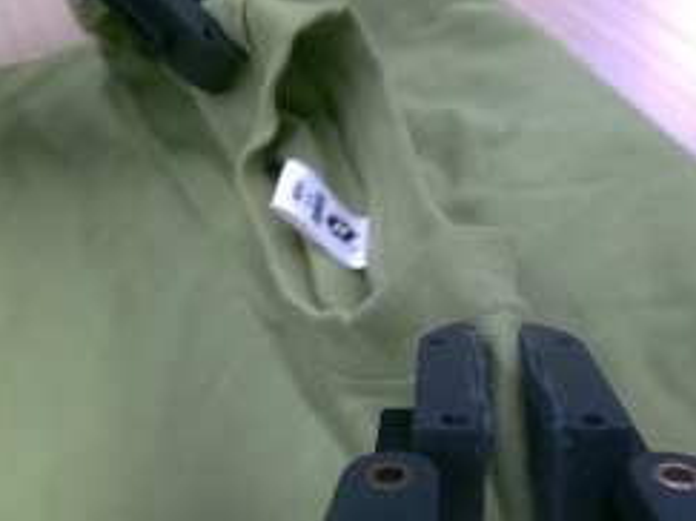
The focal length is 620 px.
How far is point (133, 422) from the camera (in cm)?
18.1
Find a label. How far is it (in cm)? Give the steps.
Position in the image: (322, 213)
Endpoints: (306, 238), (338, 200)
Size in the image = √((338 - 306)² + (238 - 200)²) = 50 px
Physical size ≈ 1.5 cm
Distance from the camera = focal length · physical size / size in the image = 620 · 1.5 / 50 = 18.6 cm
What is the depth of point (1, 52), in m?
0.29
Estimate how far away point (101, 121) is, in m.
0.26
